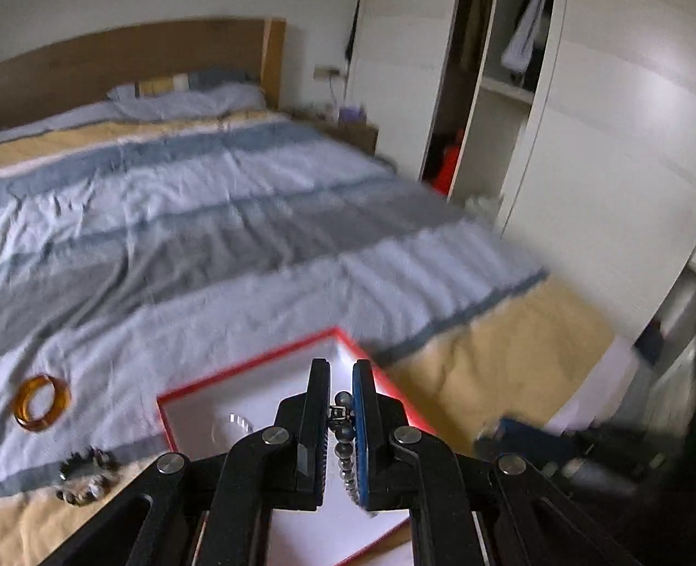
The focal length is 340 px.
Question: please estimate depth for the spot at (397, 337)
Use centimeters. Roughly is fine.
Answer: 41 cm.

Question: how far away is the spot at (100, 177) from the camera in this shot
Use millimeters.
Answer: Approximately 691 mm.

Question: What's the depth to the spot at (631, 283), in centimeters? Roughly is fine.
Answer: I'd say 86 cm.

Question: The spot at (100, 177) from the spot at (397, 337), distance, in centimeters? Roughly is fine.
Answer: About 85 cm, straight-line.

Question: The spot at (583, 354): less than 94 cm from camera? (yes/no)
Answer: yes

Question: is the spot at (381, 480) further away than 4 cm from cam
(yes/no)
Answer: yes

